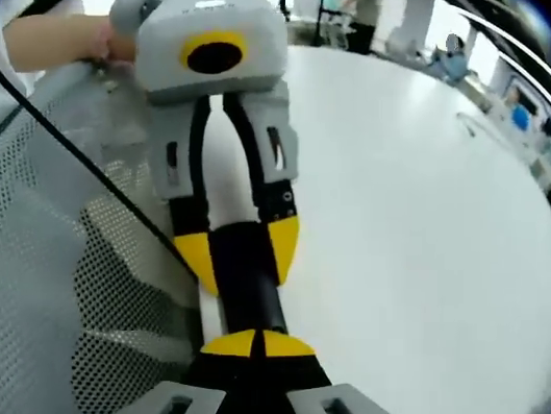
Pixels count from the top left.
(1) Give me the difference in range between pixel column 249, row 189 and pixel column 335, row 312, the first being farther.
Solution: roughly 2.3 in
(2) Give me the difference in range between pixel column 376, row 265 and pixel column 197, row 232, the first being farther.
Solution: roughly 1.7 in
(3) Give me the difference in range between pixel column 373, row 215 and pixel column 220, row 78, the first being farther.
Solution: roughly 4.1 in
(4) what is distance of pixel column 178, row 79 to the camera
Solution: roughly 3.2 in
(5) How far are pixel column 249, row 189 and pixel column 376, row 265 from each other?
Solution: roughly 5.1 in
